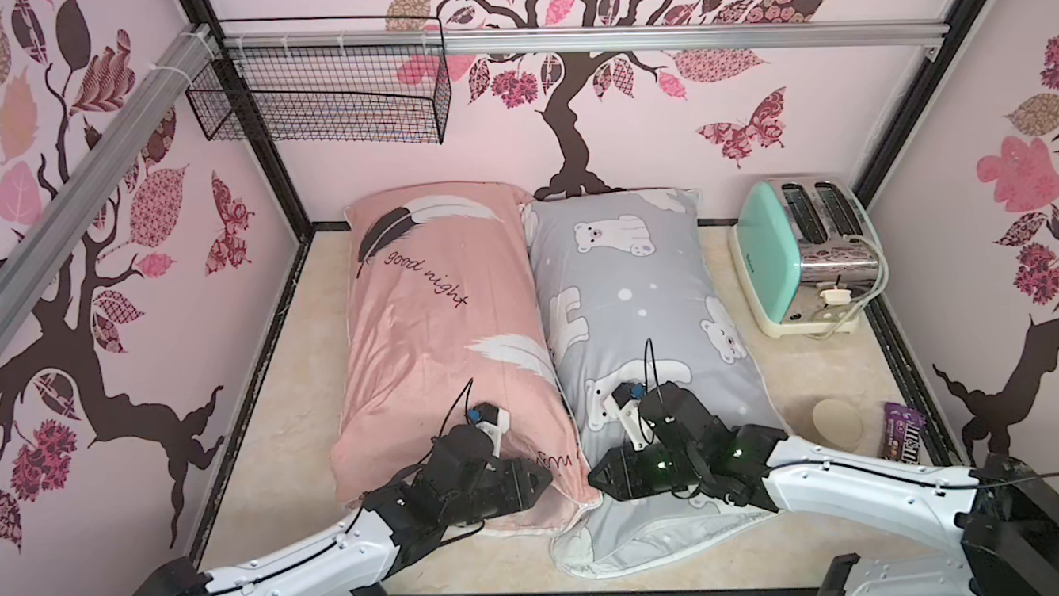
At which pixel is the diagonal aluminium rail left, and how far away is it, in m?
(190, 55), 0.846 m
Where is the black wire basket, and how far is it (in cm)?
(364, 83), 98.0 cm
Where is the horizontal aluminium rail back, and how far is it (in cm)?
(344, 38), 92.7 cm
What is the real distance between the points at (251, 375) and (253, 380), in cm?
1.1
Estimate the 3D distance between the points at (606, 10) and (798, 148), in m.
0.50
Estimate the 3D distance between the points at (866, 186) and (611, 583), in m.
0.92
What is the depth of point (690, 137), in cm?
114.5
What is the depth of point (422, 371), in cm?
84.4
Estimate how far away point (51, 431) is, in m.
0.65
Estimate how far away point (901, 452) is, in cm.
89.4
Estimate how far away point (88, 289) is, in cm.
69.9
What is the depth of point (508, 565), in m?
0.81
